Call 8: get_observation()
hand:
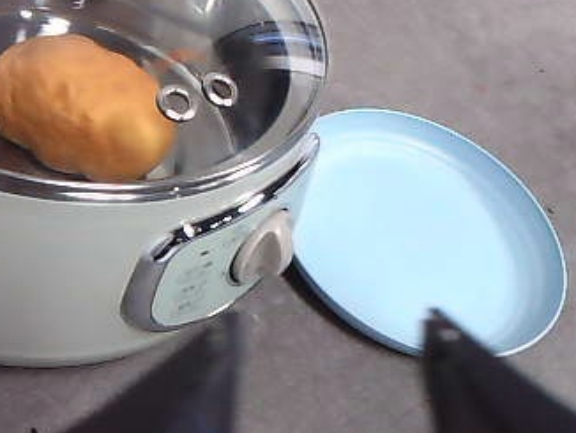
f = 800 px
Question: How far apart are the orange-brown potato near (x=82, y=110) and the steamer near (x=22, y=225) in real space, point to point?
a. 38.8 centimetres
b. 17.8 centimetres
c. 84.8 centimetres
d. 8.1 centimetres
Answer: d

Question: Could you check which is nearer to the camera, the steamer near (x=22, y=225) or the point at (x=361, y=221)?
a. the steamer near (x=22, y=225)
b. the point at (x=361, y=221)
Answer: a

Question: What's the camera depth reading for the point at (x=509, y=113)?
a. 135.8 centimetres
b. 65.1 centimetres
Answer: b

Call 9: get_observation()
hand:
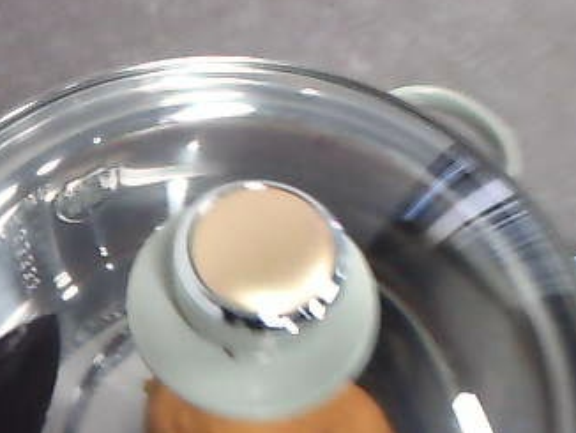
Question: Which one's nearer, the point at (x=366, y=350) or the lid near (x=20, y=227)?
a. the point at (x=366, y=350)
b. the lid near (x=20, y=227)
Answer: a

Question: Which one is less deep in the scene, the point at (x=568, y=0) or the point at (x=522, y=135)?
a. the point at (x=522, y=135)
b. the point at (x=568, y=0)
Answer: a

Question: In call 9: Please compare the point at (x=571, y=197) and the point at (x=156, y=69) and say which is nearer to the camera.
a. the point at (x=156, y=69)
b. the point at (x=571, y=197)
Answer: a

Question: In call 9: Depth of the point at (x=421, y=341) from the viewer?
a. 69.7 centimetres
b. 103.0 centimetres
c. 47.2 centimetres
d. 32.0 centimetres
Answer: d

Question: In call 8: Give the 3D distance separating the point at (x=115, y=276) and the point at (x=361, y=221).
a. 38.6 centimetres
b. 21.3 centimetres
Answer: b

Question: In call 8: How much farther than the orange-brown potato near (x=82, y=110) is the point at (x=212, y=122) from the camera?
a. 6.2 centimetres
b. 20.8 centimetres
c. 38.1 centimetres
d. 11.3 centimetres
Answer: a

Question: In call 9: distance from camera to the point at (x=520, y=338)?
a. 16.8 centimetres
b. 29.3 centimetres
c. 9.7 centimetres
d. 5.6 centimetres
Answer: b

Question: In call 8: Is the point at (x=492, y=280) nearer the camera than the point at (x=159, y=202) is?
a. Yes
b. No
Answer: b

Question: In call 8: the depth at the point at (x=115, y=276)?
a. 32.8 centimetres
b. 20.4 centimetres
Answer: a

